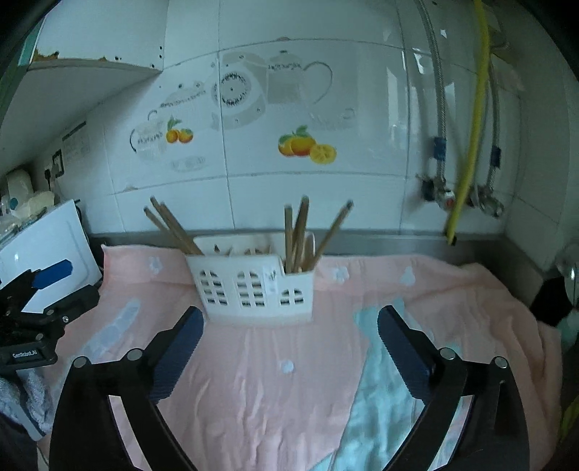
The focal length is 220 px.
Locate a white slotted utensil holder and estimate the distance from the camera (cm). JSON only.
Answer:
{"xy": [254, 286], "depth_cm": 32.1}

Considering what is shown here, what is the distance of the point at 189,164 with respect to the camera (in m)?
0.382

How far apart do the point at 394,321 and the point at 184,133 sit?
1.438 ft

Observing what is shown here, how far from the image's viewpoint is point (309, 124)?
33.1 cm

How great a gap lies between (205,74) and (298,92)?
0.177 metres

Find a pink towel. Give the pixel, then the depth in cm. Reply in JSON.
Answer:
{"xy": [271, 380], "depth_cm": 27.2}

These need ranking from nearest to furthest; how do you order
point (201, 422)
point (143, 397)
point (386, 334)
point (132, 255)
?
1. point (143, 397)
2. point (386, 334)
3. point (201, 422)
4. point (132, 255)

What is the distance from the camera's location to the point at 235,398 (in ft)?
0.800

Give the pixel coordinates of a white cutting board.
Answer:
[46, 246]

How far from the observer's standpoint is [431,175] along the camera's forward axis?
0.342 metres

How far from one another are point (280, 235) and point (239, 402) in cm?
25.7

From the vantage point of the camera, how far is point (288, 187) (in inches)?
15.37

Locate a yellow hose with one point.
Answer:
(478, 115)

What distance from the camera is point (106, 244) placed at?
0.482 metres

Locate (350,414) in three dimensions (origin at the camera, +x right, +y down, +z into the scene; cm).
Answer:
(7.8, 21.3, 21.6)

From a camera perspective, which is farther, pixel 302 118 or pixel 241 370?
pixel 302 118

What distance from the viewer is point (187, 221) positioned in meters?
0.446

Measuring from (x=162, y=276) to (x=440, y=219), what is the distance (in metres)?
0.632

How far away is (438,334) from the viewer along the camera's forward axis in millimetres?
303

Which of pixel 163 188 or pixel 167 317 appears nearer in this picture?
pixel 167 317

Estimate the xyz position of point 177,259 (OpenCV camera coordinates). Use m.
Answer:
(-0.244, 0.028, 0.444)
